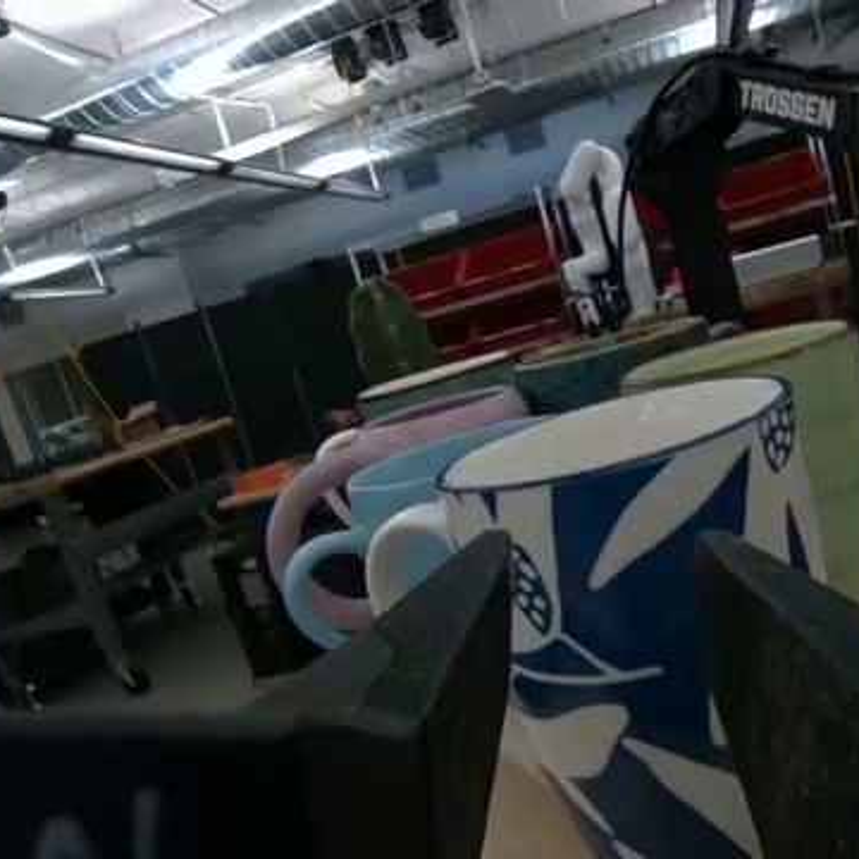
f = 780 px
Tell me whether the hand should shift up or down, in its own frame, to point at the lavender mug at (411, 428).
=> Down
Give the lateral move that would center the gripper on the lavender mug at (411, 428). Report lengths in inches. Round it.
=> Left: 3 in
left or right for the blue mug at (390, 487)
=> Left
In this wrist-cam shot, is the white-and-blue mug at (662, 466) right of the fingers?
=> Yes
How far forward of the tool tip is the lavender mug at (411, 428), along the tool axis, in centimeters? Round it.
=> 22 cm
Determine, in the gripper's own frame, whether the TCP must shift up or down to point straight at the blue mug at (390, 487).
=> Down
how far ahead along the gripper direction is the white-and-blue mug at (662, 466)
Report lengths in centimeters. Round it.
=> 4 cm
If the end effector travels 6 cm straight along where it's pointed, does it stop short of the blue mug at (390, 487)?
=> Yes
